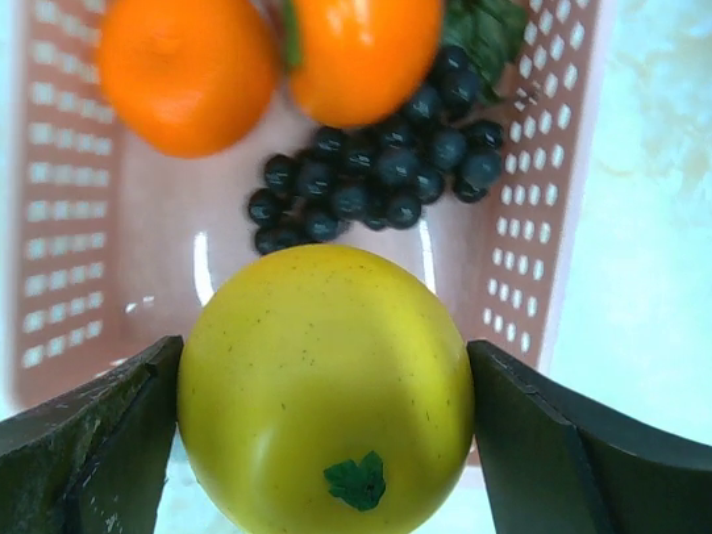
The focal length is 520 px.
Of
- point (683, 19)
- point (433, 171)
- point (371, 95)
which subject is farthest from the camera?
point (683, 19)

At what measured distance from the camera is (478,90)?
235mm

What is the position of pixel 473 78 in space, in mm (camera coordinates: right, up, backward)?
(53, 85, -234)

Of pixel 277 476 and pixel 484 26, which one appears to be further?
pixel 484 26

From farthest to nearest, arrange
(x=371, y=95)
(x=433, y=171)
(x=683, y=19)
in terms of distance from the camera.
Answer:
(x=683, y=19) → (x=433, y=171) → (x=371, y=95)

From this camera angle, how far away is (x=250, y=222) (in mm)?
268

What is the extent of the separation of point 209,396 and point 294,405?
20 mm

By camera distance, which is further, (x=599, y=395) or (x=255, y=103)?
(x=599, y=395)

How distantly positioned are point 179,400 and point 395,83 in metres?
0.147

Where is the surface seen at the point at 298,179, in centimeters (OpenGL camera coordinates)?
(-2.7, 4.0, -23.7)

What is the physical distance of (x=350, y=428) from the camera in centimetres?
10.3

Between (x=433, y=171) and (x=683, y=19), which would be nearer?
(x=433, y=171)

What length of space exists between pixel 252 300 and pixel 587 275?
0.729 feet

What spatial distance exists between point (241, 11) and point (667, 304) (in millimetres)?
261

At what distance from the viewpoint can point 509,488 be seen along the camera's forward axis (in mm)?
111

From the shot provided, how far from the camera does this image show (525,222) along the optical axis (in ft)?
0.733

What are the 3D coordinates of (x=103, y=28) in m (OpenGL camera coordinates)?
(-0.104, 0.098, -0.208)

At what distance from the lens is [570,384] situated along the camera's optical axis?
287 millimetres

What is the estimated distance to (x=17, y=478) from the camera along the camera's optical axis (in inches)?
2.53

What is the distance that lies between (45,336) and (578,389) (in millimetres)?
269

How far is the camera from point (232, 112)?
21.4 cm

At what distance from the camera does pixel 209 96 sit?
206 millimetres

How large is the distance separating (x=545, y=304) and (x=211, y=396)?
0.138m
